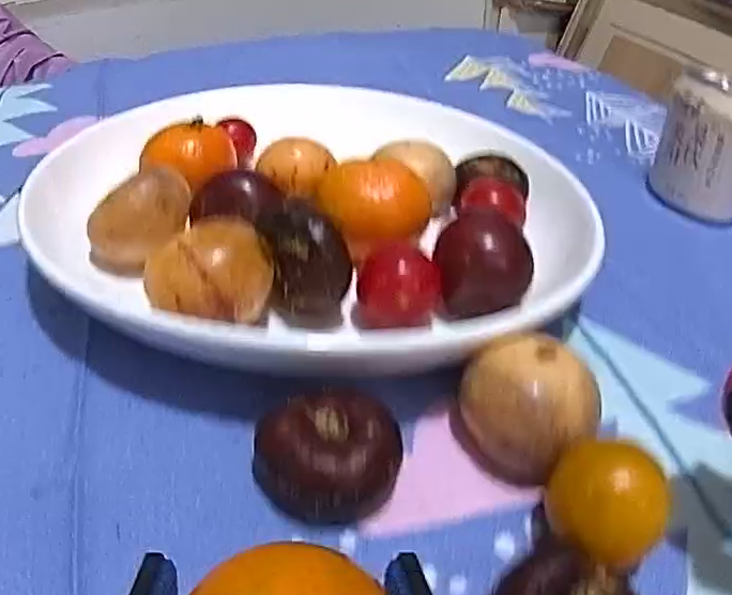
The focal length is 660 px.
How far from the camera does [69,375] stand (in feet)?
0.719

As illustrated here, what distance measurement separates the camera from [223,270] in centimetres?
20.3

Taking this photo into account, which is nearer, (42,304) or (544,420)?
(544,420)

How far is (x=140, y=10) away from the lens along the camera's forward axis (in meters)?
1.236

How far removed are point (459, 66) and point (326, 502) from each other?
0.499 meters

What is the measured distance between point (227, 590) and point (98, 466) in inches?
4.56

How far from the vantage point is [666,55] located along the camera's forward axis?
1.273 metres

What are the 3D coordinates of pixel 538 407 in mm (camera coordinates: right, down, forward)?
(51, 31, 187)

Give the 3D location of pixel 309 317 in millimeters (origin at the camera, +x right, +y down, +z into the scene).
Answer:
(-21, 7, 242)

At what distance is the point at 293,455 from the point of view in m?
0.176

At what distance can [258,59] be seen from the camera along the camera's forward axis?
54.0 cm

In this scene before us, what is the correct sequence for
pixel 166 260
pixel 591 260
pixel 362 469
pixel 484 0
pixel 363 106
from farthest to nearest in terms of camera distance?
1. pixel 484 0
2. pixel 363 106
3. pixel 591 260
4. pixel 166 260
5. pixel 362 469

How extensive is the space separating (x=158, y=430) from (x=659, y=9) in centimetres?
148.9

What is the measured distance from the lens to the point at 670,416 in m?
0.234

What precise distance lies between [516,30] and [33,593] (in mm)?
1679

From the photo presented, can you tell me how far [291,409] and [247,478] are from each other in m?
0.026

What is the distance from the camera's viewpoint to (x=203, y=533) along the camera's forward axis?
172 millimetres

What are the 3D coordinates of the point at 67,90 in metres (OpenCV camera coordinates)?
(-0.228, -0.173, 0.468)

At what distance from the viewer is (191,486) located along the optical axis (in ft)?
0.609

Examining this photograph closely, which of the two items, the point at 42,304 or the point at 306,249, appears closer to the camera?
the point at 306,249

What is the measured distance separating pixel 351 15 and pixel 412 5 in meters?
0.153

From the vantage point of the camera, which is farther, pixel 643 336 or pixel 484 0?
pixel 484 0

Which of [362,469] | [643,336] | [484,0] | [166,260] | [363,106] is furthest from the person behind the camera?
[484,0]
